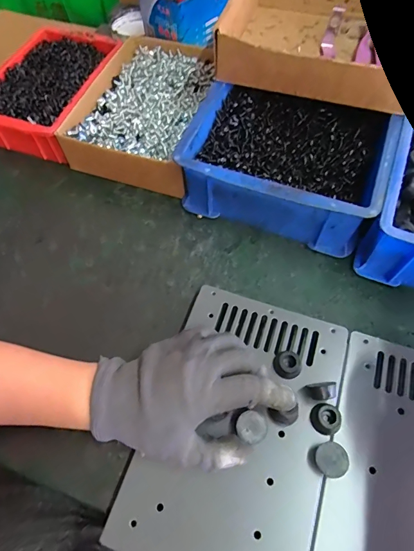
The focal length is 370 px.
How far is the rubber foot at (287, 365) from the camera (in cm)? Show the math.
Opposite edges: (272, 365), (301, 365)
Real size ~ 2.6 cm
Size in the image = 301 - 272 = 29 px
Depth = focal length * real size / size in the image = 370 * 2.6 / 29 = 33.2 cm
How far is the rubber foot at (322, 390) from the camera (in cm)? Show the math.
Opposite edges: (305, 388), (336, 384)
Real size ~ 2.6 cm
Size in the image = sqrt((336 - 305)**2 + (388 - 384)**2) = 31 px
Depth = focal length * real size / size in the image = 370 * 2.6 / 31 = 31.0 cm
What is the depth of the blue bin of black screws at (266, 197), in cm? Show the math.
Opposite edges: (175, 147), (384, 199)
Real size ~ 24.7 cm
Size in the image = sqrt((384 - 175)**2 + (199 - 147)**2) = 215 px
Depth = focal length * real size / size in the image = 370 * 24.7 / 215 = 42.5 cm
